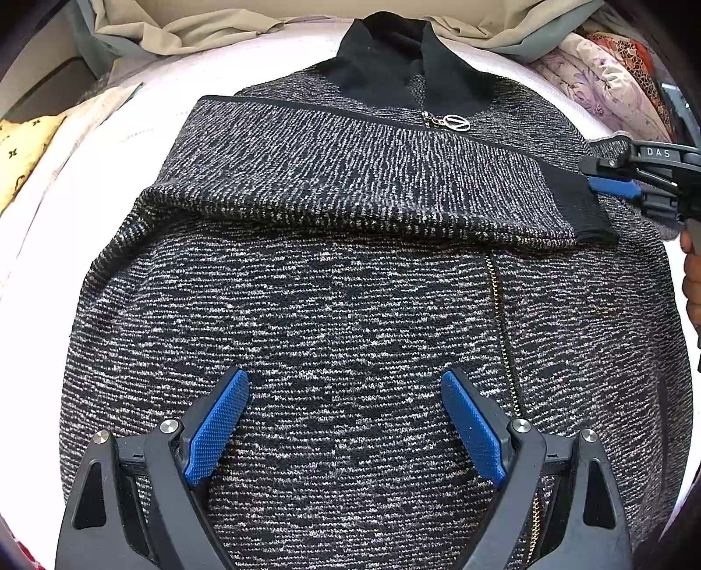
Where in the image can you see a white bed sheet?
[145, 122]

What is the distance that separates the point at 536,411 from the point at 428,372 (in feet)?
0.215

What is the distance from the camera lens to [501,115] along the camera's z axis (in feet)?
0.720

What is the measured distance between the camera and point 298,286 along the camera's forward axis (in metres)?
0.133

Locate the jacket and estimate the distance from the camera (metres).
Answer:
(350, 316), 0.129 metres

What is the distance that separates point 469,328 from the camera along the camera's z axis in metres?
0.127

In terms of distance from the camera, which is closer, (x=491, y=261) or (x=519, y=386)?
(x=519, y=386)

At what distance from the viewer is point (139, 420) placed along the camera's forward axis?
0.099 metres

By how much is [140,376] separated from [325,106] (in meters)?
0.257

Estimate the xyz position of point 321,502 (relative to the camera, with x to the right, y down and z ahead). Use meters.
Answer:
(-0.010, 0.089, 0.093)

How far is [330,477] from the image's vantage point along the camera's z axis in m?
0.098

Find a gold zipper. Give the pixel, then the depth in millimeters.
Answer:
(500,317), 130 millimeters

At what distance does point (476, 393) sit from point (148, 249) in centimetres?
19.5

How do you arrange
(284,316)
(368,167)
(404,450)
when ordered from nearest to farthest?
(404,450) < (284,316) < (368,167)

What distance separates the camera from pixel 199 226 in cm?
14.3

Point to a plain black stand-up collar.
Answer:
(394, 65)

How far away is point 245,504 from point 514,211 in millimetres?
228

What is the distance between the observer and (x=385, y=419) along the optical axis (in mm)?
109

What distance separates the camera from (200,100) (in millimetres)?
190

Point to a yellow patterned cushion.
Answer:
(22,148)

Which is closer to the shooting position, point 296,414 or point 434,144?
point 296,414

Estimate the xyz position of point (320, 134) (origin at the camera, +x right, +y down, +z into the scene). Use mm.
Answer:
(-18, -128, 185)
